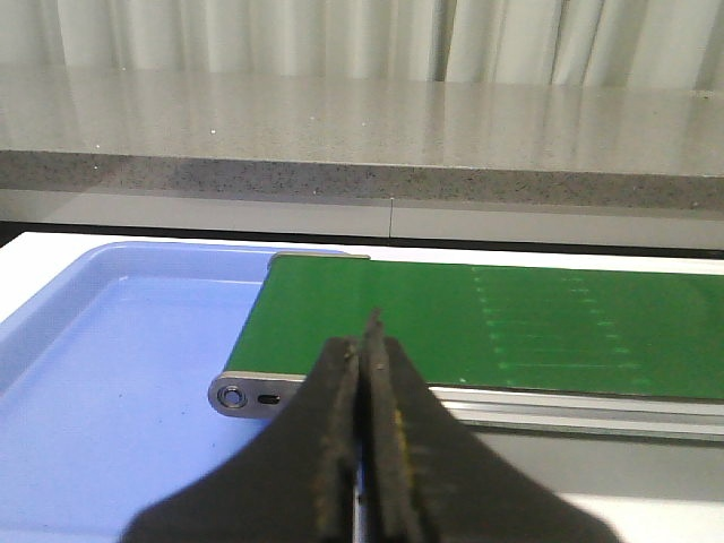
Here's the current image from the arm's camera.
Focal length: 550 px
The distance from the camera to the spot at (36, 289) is 51.5 cm.
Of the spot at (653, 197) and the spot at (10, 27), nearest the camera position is the spot at (653, 197).
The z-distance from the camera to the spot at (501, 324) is 36.0 cm.
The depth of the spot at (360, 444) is 9.6 cm.
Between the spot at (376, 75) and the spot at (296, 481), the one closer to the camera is the spot at (296, 481).
